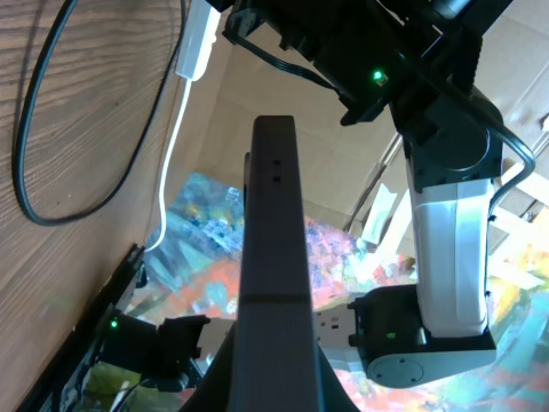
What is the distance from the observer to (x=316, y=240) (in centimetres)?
106.5

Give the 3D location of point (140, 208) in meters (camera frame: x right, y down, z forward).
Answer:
(-0.192, 0.004, 0.533)

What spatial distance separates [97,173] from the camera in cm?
33.6

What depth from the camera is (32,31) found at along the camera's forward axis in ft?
0.609

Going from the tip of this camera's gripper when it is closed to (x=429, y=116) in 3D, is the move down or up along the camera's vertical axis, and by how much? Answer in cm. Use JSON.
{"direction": "up", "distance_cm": 8.9}

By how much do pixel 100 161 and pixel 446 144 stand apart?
28.2 cm

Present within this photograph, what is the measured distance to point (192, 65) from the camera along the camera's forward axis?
0.443 m

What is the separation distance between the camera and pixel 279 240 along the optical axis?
0.268ft

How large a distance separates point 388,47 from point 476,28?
0.171 ft

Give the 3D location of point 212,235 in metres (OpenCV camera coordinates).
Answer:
(-0.179, 0.084, 1.071)

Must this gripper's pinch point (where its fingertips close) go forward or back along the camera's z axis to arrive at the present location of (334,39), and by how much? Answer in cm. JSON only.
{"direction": "forward", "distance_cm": 13.1}

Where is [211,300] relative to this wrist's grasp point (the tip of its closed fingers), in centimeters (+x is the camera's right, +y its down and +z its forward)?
(-20.5, 27.1, 110.6)

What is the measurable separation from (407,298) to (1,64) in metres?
0.394

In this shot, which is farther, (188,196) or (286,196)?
(188,196)

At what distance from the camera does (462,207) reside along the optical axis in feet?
0.913

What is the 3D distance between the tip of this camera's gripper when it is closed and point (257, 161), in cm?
4.6

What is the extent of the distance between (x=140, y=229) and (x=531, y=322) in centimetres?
120.0

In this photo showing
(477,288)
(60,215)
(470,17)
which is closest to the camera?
(470,17)

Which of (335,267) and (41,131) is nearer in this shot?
(41,131)

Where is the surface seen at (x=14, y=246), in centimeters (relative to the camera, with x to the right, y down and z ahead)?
(-17.3, 2.7, 24.5)

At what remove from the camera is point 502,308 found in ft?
3.689

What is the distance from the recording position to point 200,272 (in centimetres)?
114.6

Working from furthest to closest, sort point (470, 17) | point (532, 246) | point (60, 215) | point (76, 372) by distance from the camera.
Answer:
1. point (532, 246)
2. point (76, 372)
3. point (60, 215)
4. point (470, 17)

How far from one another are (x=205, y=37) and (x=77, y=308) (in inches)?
13.54

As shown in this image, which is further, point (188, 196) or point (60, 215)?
point (188, 196)

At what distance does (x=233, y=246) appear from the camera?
3.551ft

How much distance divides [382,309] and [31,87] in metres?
0.367
